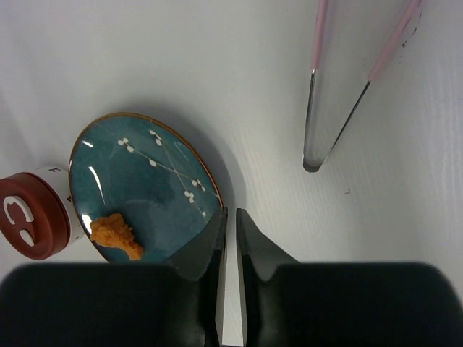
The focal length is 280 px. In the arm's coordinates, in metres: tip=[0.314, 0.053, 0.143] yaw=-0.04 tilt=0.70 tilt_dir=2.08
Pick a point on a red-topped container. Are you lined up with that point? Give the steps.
Red-topped container: pixel (32, 215)
Where the gripper would land if lowered straight down: (288, 161)
Offset right in the image ≈ -0.294 m
Offset up in the image ≈ -0.078 m
Image right, in the arm's axes = (cos(yaw), sin(yaw)) = (cos(-0.04), sin(-0.04)) = (0.999, -0.040)
Image up, in the arm's axes = (-sin(yaw), cos(yaw)) = (0.040, 0.999)
Move = offset right · image right + offset up · image up = -0.294 · (0.999, -0.040) + (-0.078) · (0.040, 0.999) = (-0.297, -0.066) m
Target = tip + move = (0.314, 0.053) + (-0.297, -0.066) = (0.017, -0.013) m
Distance to move = √((-0.297)² + (-0.066)²) = 0.304 m
Lined up (within 0.02 m)? 0.304 ≥ 0.02, so no
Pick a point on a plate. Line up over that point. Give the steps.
Plate: pixel (145, 181)
Where the gripper would land if lowered straight down: (288, 161)
Offset right in the image ≈ -0.164 m
Offset up in the image ≈ -0.036 m
Image right, in the arm's axes = (cos(yaw), sin(yaw)) = (cos(-0.04), sin(-0.04)) = (0.999, -0.040)
Image up, in the arm's axes = (-sin(yaw), cos(yaw)) = (0.040, 0.999)
Move = offset right · image right + offset up · image up = -0.164 · (0.999, -0.040) + (-0.036) · (0.040, 0.999) = (-0.165, -0.029) m
Target = tip + move = (0.314, 0.053) + (-0.165, -0.029) = (0.149, 0.024) m
Distance to move = √((-0.165)² + (-0.029)²) = 0.168 m
Lined up to begin with (within 0.02 m)? 0.168 ≥ 0.02, so no
